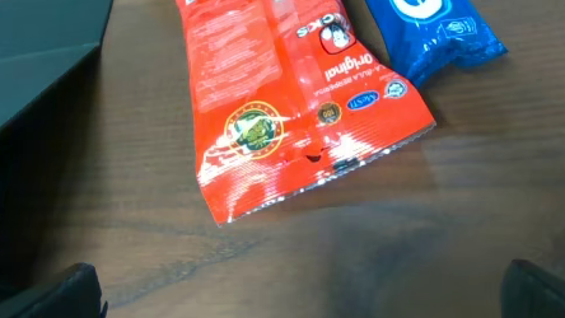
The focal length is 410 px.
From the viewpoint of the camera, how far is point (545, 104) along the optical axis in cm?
19.7

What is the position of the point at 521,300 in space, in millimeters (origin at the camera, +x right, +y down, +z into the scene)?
(51, 30, 88)

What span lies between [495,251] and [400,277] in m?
0.042

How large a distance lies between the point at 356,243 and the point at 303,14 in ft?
0.380

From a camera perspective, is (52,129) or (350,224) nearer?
(350,224)

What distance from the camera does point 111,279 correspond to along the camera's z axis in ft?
0.669

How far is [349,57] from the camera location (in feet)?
0.620

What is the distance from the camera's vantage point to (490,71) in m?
0.212

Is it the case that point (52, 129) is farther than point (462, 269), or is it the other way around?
point (52, 129)

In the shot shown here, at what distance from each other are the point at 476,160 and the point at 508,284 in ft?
0.361

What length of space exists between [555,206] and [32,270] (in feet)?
0.825

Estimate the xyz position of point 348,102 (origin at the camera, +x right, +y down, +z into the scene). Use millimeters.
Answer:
(30, -26, 185)

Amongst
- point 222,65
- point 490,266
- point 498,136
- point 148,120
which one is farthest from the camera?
point 148,120

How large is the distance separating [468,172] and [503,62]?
0.068m

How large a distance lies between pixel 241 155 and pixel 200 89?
0.154 ft

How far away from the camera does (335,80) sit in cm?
18.9

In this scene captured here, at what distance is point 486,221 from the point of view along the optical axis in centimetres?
17.8

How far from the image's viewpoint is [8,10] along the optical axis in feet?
1.058

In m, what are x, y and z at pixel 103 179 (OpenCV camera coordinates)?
(-0.099, 0.011, 0.232)

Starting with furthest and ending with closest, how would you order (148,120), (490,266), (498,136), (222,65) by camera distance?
(148,120) → (222,65) → (498,136) → (490,266)

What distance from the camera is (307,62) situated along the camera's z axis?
0.196 metres

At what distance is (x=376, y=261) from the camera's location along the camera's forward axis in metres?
0.181
